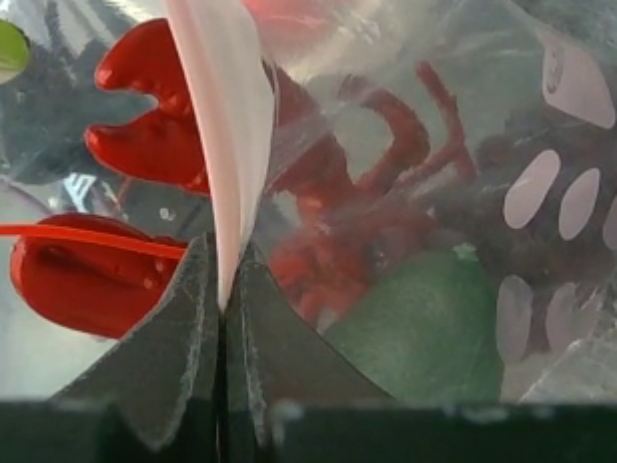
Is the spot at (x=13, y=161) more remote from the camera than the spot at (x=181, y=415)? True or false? true
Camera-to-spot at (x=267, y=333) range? 9.8 cm
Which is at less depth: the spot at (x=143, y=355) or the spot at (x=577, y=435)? the spot at (x=577, y=435)
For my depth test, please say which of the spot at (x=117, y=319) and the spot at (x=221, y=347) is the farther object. the spot at (x=117, y=319)
